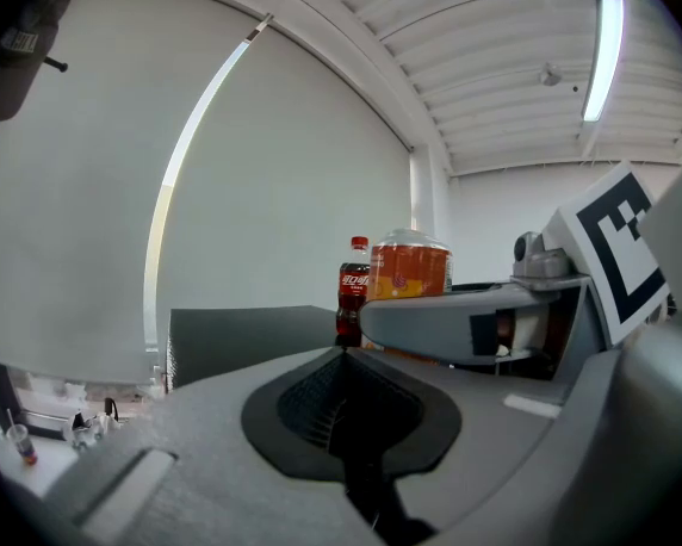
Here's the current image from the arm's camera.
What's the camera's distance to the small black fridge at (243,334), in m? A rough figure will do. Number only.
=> 0.25
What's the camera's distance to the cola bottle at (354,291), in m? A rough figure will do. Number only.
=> 0.27
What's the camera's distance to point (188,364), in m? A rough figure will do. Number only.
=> 0.13
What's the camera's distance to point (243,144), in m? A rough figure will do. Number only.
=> 0.55
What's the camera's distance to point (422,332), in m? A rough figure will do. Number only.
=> 0.08
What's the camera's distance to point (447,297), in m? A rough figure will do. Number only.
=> 0.08
